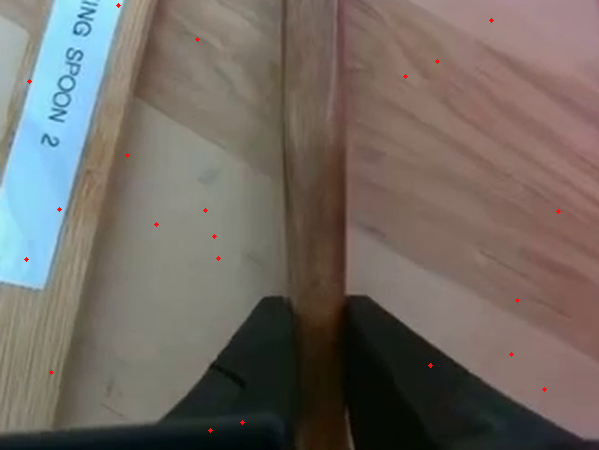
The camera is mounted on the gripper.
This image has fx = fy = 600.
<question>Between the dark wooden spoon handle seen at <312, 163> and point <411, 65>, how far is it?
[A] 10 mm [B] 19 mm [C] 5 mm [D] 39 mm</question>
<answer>D</answer>
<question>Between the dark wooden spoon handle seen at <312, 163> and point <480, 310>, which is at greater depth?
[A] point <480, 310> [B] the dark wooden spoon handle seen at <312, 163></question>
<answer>A</answer>
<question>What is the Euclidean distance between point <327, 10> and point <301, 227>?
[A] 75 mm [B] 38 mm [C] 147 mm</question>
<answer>B</answer>
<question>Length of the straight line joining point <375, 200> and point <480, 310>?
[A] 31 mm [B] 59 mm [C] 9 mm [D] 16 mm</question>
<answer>A</answer>
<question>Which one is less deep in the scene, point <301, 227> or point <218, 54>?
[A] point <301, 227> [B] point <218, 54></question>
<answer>A</answer>
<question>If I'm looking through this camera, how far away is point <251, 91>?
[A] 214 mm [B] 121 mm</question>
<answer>B</answer>
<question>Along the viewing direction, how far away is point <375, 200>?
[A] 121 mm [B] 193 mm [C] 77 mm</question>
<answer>A</answer>
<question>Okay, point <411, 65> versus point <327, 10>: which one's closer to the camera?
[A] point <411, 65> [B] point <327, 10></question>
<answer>B</answer>
